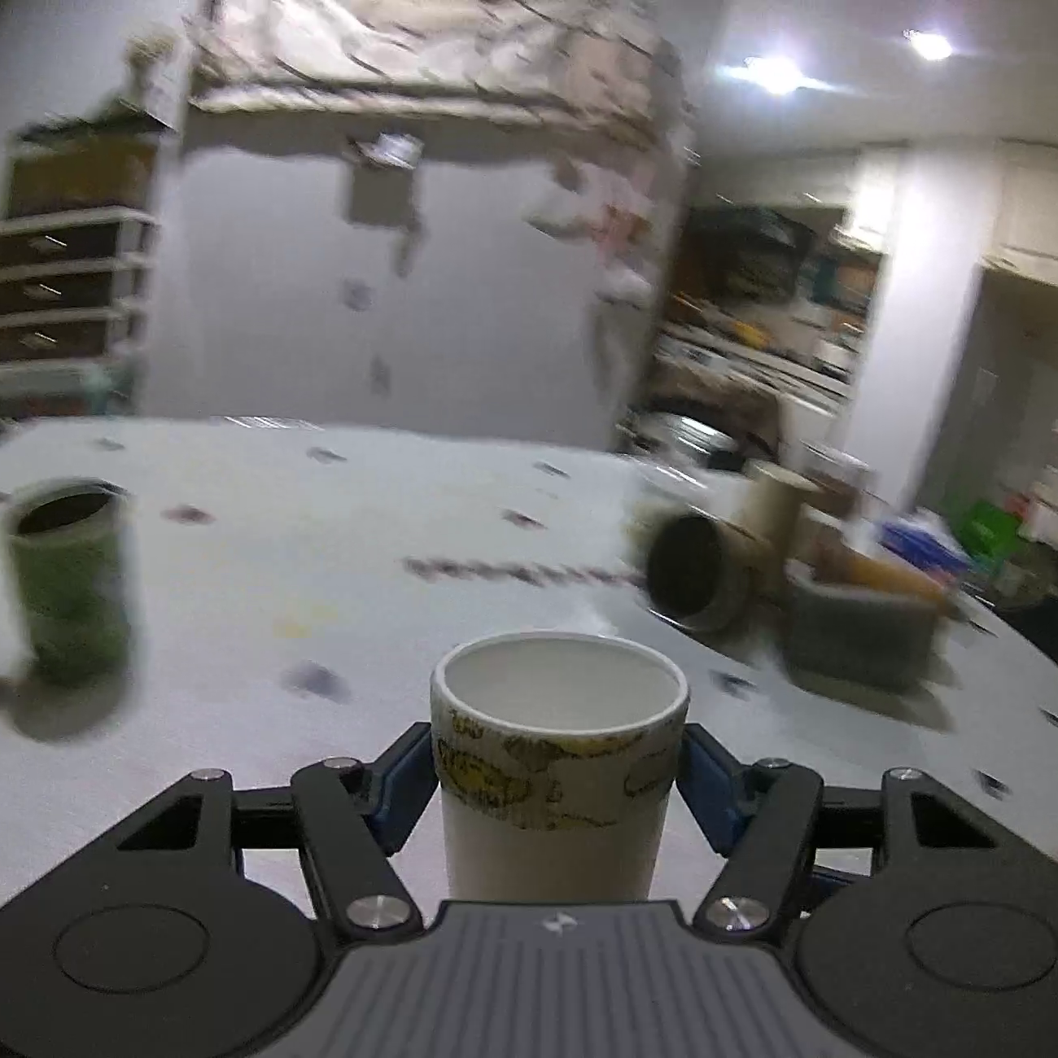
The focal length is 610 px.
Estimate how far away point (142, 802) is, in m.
0.195
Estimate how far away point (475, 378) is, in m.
1.265
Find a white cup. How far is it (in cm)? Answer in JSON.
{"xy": [561, 832], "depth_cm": 11.5}
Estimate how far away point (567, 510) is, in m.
0.584
